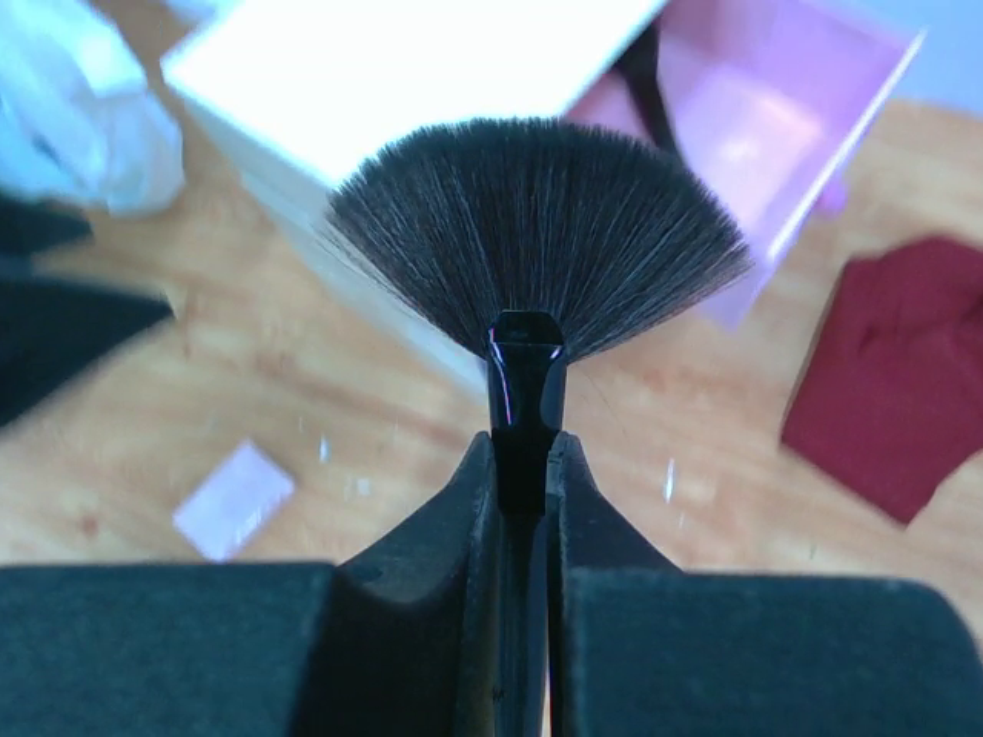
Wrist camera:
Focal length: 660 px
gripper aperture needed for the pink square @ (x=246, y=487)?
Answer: 74 millimetres
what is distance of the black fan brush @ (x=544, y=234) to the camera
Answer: 132 millimetres
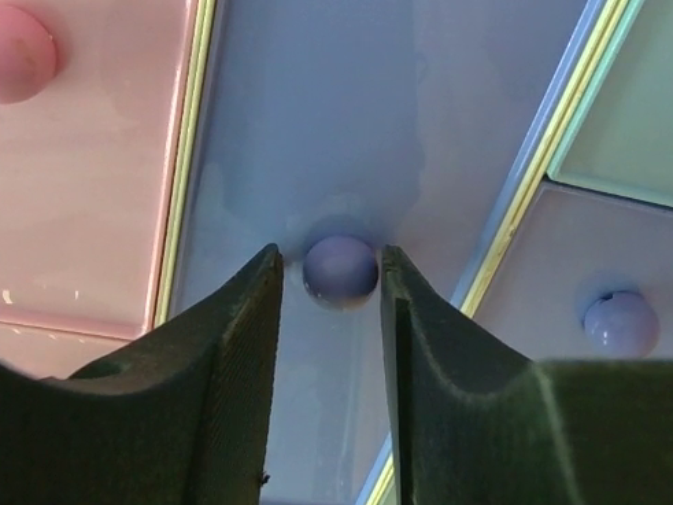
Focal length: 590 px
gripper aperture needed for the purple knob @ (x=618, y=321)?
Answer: 19 millimetres
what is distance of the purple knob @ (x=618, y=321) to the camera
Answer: 159 millimetres
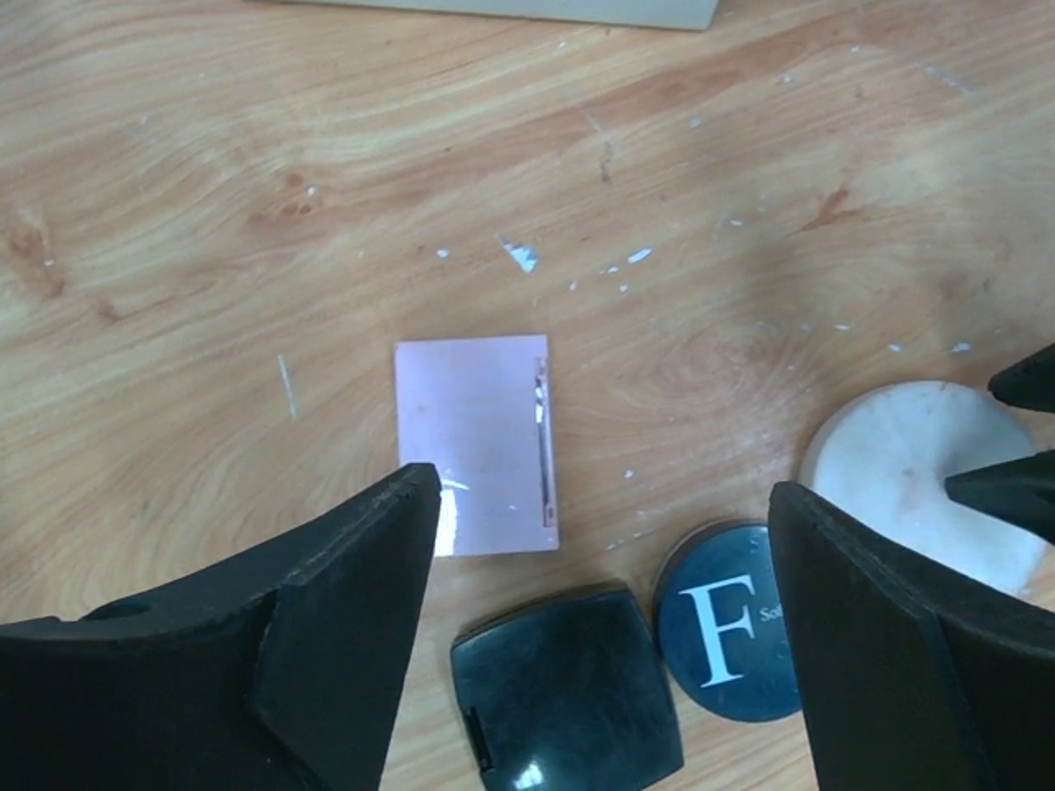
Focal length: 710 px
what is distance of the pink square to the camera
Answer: 240 millimetres
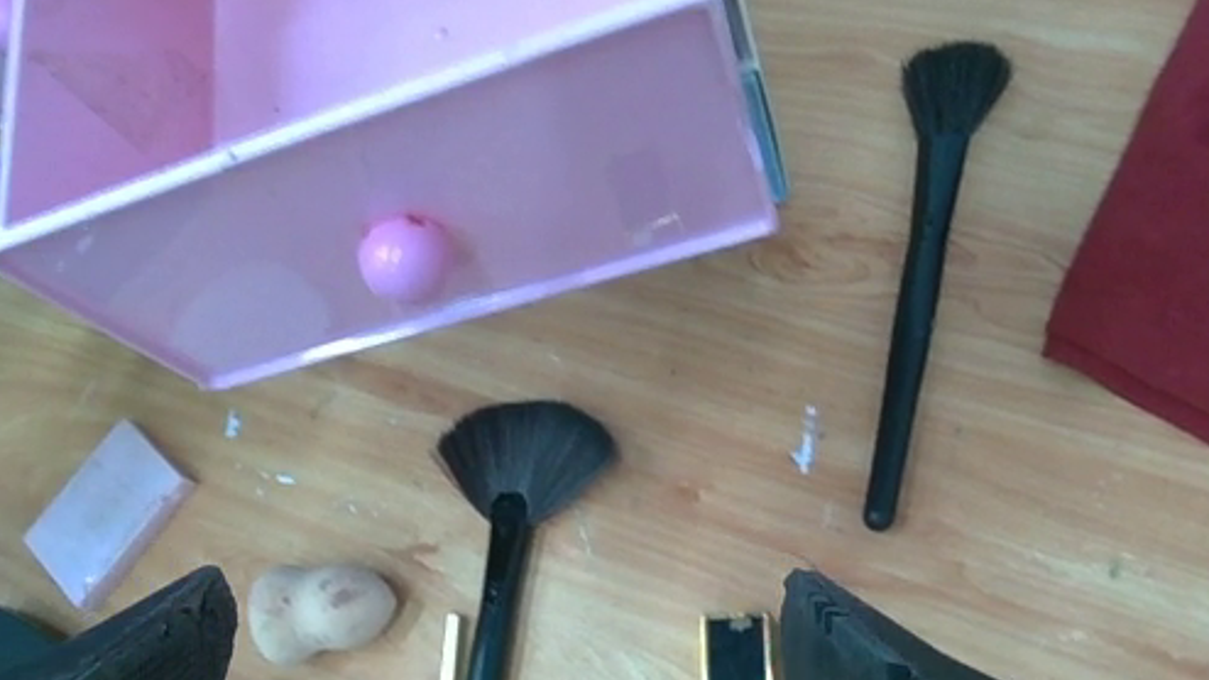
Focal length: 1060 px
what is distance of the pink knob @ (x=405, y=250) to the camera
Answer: 212 millimetres
